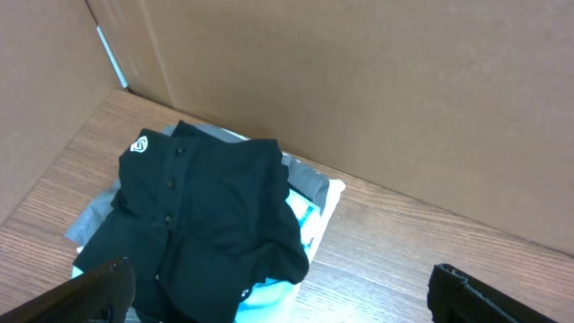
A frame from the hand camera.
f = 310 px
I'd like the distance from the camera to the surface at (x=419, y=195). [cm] The depth is 54.2 centimetres.
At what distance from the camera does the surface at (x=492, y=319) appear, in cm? Roughly 6.8 centimetres from the viewpoint.
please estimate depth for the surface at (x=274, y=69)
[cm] 39.9 centimetres.
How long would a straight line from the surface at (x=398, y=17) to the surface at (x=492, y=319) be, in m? Approximately 0.283 metres.
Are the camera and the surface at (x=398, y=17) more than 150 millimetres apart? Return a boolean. True
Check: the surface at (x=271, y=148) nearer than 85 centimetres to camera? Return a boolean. True
